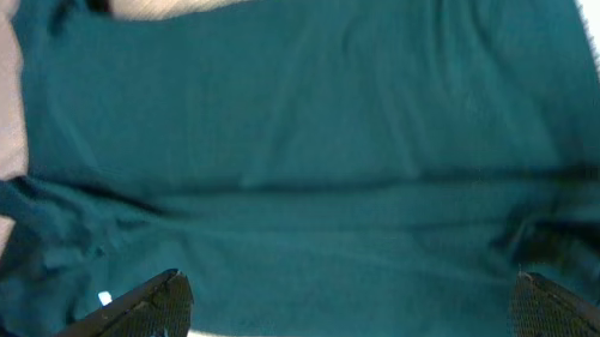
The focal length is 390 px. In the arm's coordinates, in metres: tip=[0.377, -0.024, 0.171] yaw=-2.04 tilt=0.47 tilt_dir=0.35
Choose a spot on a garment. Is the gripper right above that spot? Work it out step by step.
Garment: pixel (333, 149)
Going straight down, the gripper lands at: (443, 172)
Error right in the image ≈ -0.081 m
Error up in the image ≈ 0.012 m
Image right, in the arm's axes = (cos(yaw), sin(yaw)) = (cos(-2.04), sin(-2.04)) = (-0.452, -0.892)
Image up, in the arm's axes = (-sin(yaw), cos(yaw)) = (0.892, -0.452)
Move = error right * image right + error up * image up = -0.081 * (-0.452, -0.892) + 0.012 * (0.892, -0.452) = (0.047, 0.067) m
Target = tip + move = (0.377, -0.024) + (0.047, 0.067) = (0.424, 0.043) m
Distance to move = sqrt(0.047^2 + 0.067^2) = 0.082 m
Lined up (within 0.02 m)? 0.082 >= 0.02, so no
